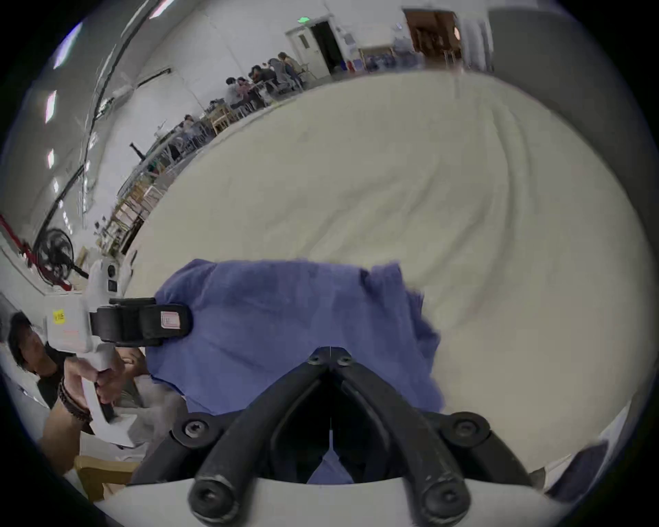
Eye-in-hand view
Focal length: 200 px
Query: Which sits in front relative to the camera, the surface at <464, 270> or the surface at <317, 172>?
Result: the surface at <464, 270>
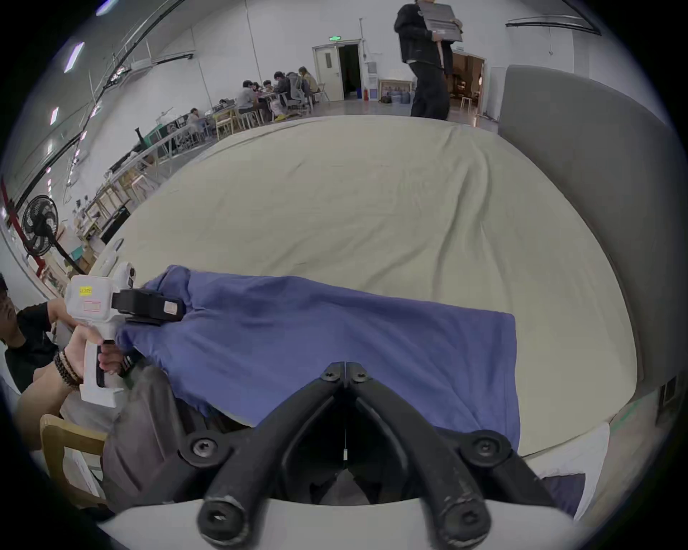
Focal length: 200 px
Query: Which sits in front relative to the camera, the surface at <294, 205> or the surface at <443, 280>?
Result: the surface at <443, 280>
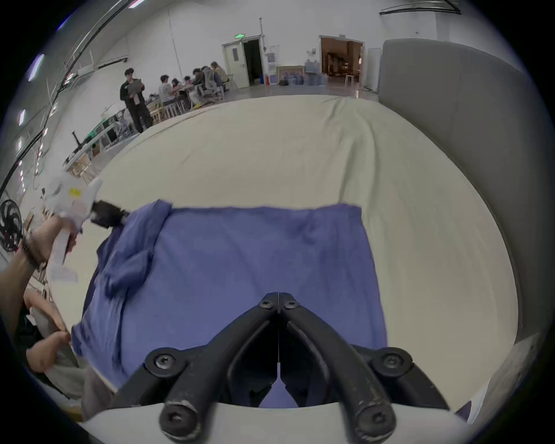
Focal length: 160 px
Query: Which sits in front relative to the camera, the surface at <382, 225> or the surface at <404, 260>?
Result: the surface at <404, 260>
